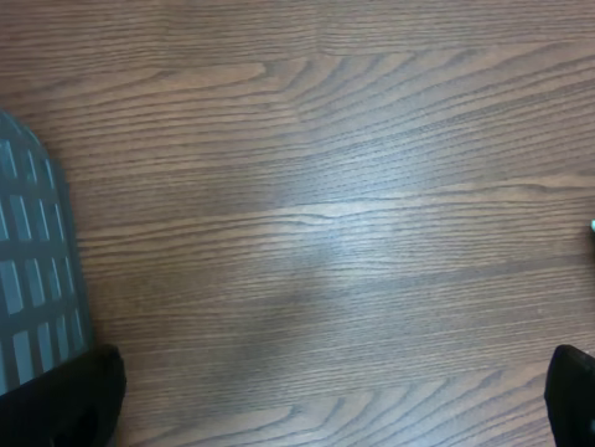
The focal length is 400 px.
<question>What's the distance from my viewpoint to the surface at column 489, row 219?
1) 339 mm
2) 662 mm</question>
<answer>1) 339 mm</answer>
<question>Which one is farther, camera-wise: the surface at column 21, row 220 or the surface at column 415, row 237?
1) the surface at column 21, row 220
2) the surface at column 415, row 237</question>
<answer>2) the surface at column 415, row 237</answer>
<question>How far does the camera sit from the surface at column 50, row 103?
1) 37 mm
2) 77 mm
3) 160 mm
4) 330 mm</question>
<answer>4) 330 mm</answer>
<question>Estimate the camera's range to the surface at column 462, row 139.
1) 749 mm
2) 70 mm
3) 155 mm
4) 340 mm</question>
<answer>4) 340 mm</answer>
